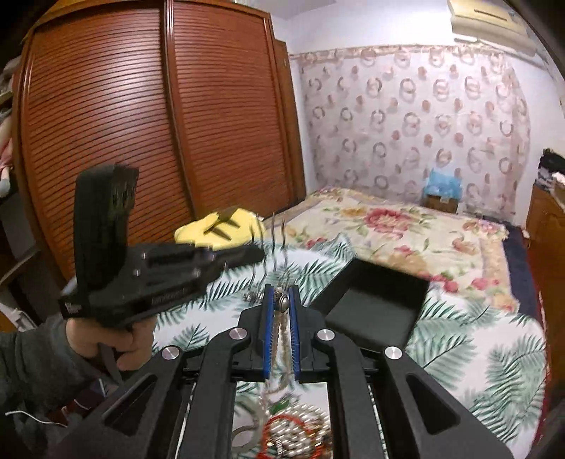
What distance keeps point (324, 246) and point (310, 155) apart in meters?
1.827

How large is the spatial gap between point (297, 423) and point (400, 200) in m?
2.134

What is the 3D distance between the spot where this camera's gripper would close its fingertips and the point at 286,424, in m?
0.153

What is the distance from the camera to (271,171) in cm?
128.4

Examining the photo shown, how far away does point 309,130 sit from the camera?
84.84 inches

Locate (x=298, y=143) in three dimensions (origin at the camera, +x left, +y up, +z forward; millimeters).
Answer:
(-186, 1013, 2162)

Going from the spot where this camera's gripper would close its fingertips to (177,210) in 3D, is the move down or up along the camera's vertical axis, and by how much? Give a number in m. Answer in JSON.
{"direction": "up", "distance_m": 0.161}

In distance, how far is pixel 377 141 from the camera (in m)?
1.766

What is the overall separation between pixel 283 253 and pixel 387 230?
0.778 meters

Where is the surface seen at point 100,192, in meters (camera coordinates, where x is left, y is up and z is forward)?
(0.108, 0.028, 0.094)

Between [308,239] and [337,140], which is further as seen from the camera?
[337,140]

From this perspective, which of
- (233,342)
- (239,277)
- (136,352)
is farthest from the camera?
(239,277)

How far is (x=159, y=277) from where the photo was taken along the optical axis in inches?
5.13

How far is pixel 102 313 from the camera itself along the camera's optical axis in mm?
95

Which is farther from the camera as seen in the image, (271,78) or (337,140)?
(337,140)

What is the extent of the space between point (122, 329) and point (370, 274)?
32.4 centimetres

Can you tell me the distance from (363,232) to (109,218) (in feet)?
3.503

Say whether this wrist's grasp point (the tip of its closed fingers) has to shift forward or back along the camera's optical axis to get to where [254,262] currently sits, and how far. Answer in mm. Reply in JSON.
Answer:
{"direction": "forward", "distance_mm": 64}

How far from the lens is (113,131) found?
1.927ft

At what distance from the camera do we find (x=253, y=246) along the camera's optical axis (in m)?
0.193

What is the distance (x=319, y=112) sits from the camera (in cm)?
197.6

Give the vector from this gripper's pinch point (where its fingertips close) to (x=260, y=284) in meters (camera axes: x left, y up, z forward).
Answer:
(0.039, -0.048, 0.259)

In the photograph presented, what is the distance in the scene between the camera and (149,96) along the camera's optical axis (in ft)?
2.139

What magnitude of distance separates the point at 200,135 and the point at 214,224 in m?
0.445

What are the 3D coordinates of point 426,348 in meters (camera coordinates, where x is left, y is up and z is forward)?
(-0.189, -0.143, 0.210)

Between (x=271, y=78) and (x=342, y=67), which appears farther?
(x=342, y=67)

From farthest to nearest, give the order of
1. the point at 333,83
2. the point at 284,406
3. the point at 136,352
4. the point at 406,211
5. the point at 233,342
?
the point at 333,83, the point at 406,211, the point at 284,406, the point at 136,352, the point at 233,342
